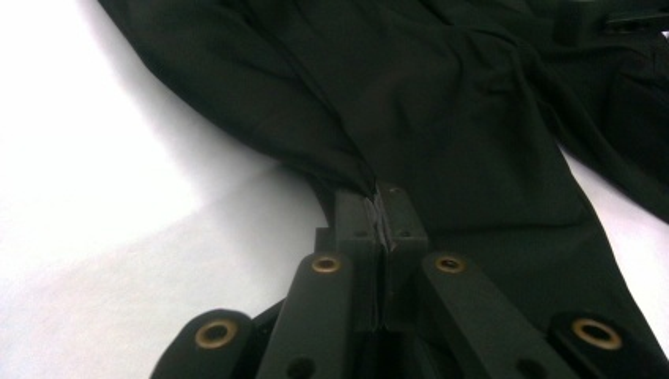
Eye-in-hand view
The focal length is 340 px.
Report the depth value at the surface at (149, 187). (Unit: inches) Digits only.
4.9

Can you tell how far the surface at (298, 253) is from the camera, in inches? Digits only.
5.2

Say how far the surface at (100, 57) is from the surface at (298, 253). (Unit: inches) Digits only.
4.5

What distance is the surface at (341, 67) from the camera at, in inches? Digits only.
7.1

